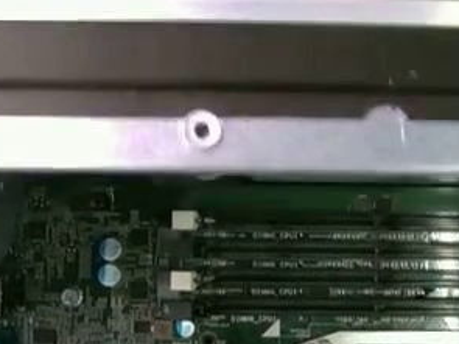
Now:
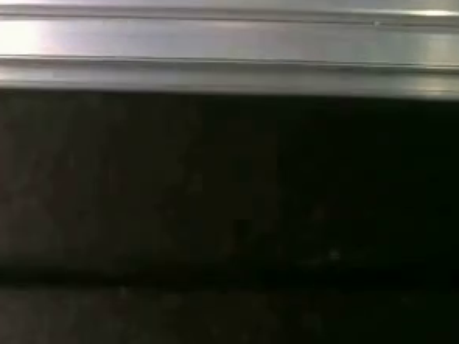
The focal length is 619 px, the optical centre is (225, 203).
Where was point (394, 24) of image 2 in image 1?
out of view
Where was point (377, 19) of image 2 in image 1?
out of view
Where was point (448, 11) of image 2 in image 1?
out of view
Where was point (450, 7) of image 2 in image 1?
out of view
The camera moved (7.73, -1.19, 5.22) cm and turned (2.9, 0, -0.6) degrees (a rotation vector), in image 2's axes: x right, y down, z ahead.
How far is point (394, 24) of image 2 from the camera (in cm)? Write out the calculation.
In image 1: out of view, so can't triangulate
Depth by eye: about 21.3 cm
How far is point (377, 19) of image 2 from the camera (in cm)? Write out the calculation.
In image 1: out of view, so can't triangulate
Depth by eye: about 21.3 cm
